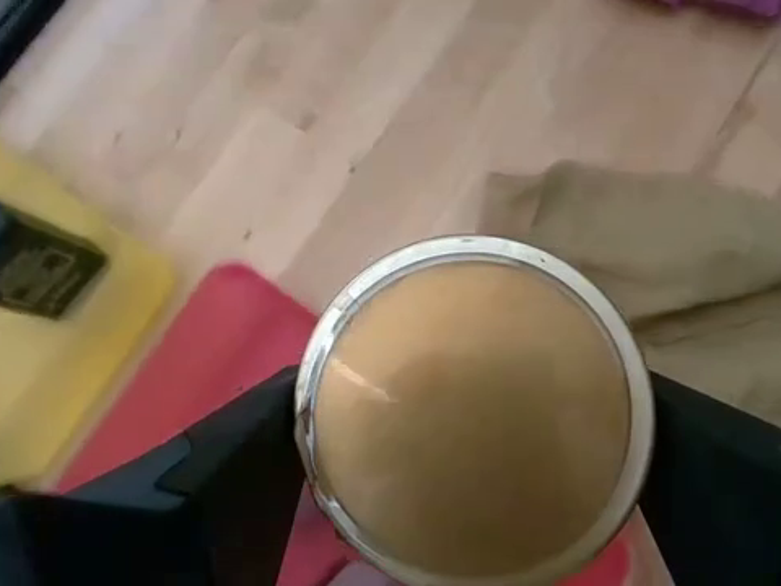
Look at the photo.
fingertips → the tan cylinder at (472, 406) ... 26 mm
